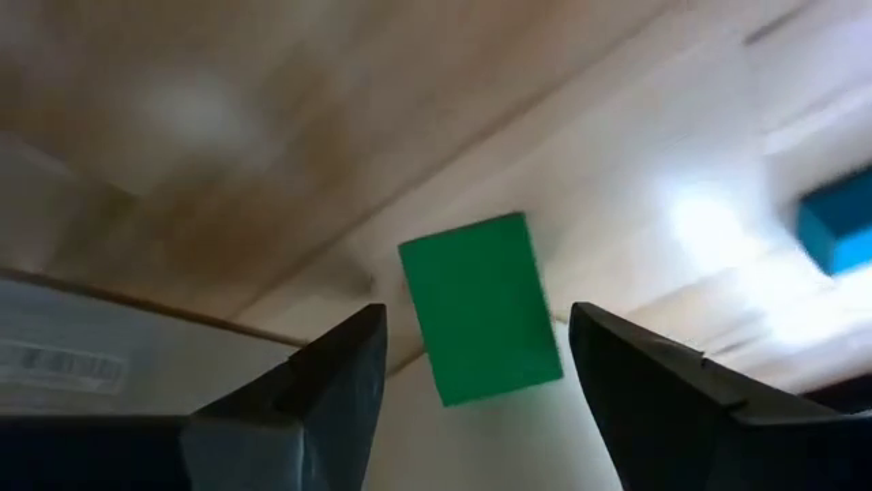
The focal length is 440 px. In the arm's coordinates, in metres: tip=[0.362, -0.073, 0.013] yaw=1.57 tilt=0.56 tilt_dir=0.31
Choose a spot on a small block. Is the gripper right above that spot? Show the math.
Small block: pixel (480, 307)
Spot straight below the gripper: (484, 322)
Offset right in the picture ≈ -0.002 m
Offset up in the picture ≈ 0.009 m
Picture right, in the arm's axes = (cos(yaw), sin(yaw)) = (cos(1.57), sin(1.57)) = (0.001, 1.000)
Picture up, in the arm's axes = (-sin(yaw), cos(yaw)) = (-1.000, 0.001)
Move = offset right × picture right + offset up × picture up = -0.002 × (0.001, 1.000) + 0.009 × (-1.000, 0.001) = (-0.009, -0.002) m
New position = tip + move = (0.362, -0.073) + (-0.009, -0.002) = (0.353, -0.075) m
Distance to move = √((-0.009)² + (-0.002)²) = 0.009 m
Lined up (within 0.02 m)? 0.009 < 0.02, so yes
